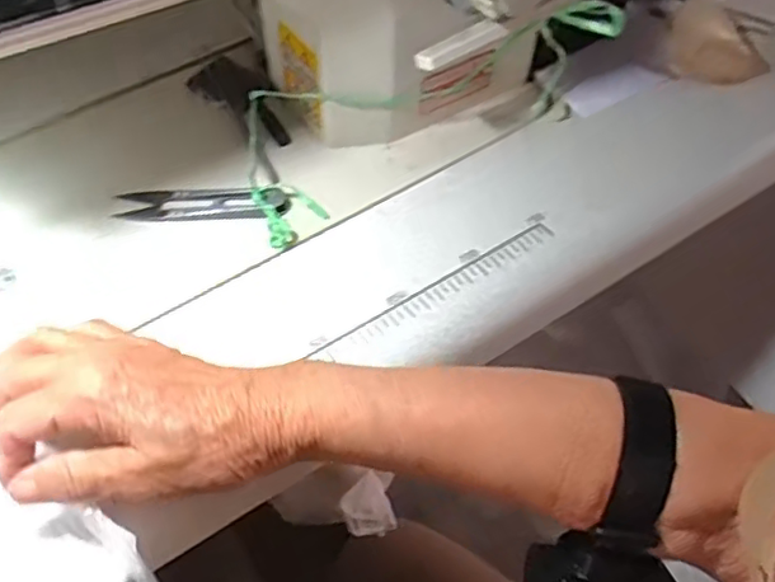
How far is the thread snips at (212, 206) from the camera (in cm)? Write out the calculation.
Endpoints: (117, 213), (289, 209)
Physical span ≈ 10.0 cm
Apparent span = sqrt((289 - 117)^2 + (213 - 209)^2) = 172 px
Focal length ≈ 730 px
Depth = focal length * physical span / apparent span = 730 * 10.0 / 172 = 42.4 cm
